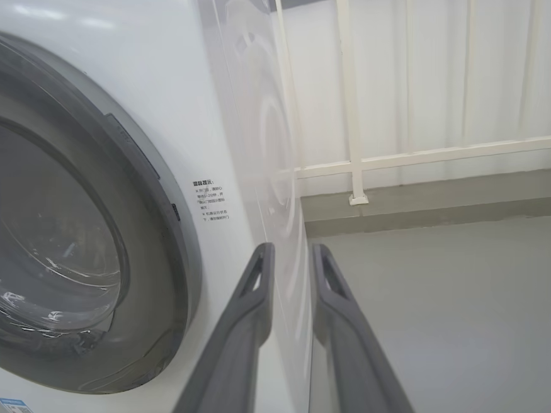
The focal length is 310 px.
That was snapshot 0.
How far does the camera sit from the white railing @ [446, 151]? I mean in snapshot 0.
115.4 cm
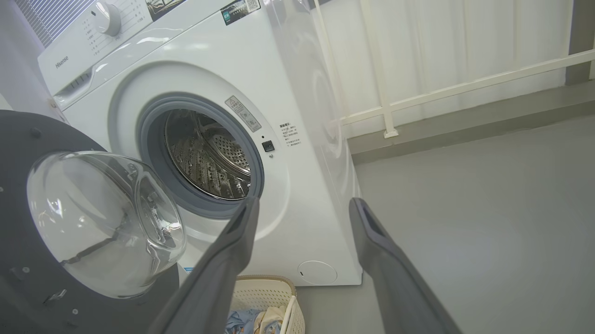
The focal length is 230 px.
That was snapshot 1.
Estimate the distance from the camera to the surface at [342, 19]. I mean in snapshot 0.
103.8 cm
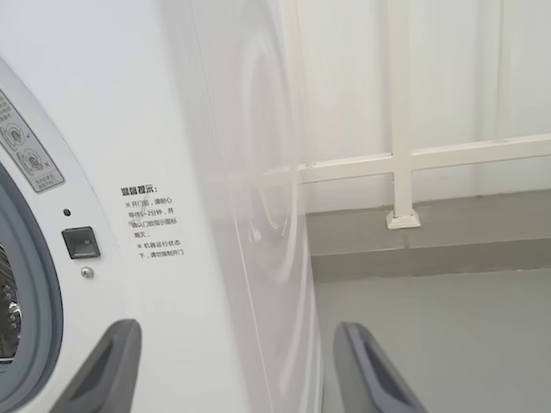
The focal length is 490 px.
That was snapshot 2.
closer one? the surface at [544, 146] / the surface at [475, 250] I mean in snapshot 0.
The surface at [475, 250]
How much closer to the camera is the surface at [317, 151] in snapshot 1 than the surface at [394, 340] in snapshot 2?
45.9 cm
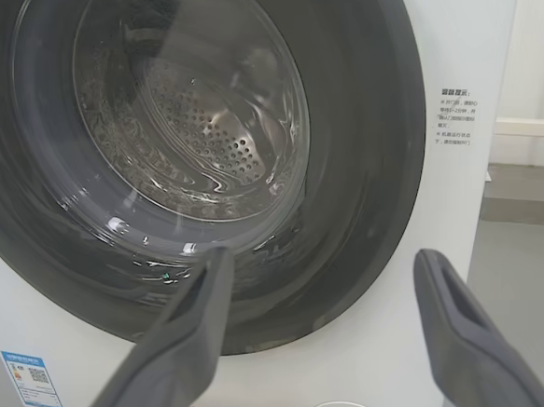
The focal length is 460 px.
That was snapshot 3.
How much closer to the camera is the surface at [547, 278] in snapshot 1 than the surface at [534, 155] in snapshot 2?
68.1 cm
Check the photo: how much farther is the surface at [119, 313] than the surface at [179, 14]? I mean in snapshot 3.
9.0 cm
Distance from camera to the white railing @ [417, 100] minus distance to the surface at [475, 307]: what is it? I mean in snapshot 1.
68.8 cm
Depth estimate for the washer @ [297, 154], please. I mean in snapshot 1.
45.2 cm
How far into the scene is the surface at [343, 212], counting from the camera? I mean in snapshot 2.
136.2 cm
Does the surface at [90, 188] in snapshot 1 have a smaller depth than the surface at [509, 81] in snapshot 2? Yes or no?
Yes
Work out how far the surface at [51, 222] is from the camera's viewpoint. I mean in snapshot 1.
31.6 cm
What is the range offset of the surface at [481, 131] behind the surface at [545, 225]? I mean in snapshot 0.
16.2 cm
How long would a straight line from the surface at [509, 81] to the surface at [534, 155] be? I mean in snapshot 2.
16.8 cm
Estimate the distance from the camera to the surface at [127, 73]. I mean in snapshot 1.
45.2 cm
